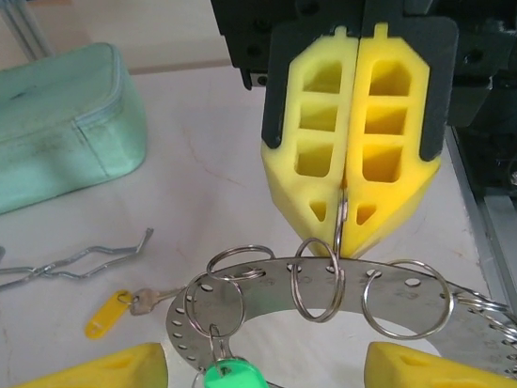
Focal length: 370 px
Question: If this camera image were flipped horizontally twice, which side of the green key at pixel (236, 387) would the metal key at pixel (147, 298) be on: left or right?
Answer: left

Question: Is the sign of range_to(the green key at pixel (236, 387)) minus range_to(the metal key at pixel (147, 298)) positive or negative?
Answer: negative

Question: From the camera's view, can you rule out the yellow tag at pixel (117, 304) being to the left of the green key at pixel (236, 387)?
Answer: no

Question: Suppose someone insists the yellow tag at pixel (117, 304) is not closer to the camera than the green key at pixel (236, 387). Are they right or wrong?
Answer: right

